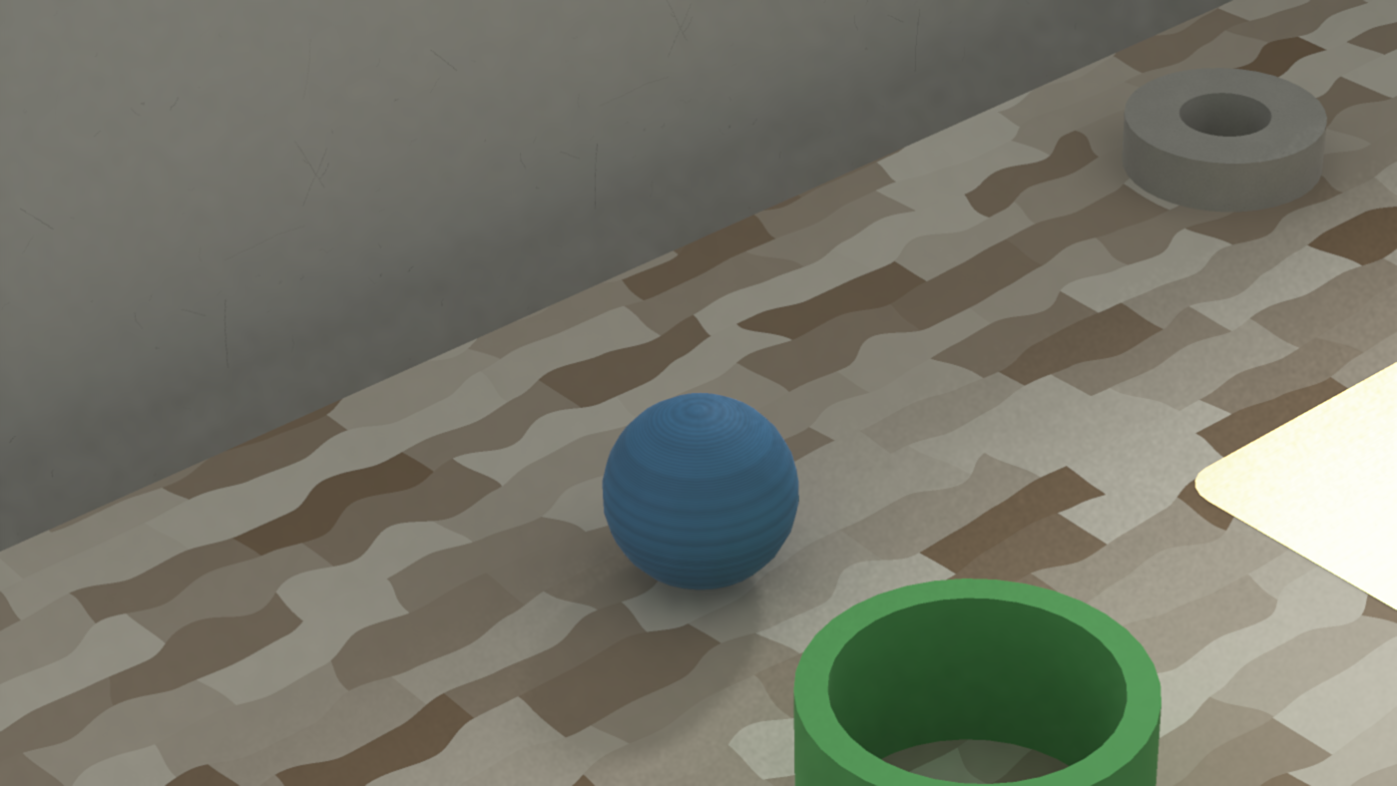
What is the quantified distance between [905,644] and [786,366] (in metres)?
0.198

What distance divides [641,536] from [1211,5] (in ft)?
1.733

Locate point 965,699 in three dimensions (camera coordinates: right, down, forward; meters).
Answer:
(0.072, 0.083, 0.888)

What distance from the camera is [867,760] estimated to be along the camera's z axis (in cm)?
81.4

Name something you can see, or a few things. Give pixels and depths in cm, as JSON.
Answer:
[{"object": "ball", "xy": [700, 491], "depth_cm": 91.9}]

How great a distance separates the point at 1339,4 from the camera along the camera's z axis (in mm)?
1259

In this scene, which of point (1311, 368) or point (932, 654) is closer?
point (932, 654)

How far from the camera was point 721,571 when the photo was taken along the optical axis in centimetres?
93.1

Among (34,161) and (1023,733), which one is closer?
(1023,733)

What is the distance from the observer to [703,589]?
3.090 ft

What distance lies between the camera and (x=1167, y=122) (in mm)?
1145

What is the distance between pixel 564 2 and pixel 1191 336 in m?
0.243

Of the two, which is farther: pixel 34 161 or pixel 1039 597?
pixel 34 161

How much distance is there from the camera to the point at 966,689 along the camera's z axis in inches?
34.89

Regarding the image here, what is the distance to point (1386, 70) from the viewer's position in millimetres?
1213

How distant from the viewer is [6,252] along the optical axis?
1014mm

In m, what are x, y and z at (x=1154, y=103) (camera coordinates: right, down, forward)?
(0.160, -0.102, 1.157)

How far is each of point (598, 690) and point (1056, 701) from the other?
13.0 cm
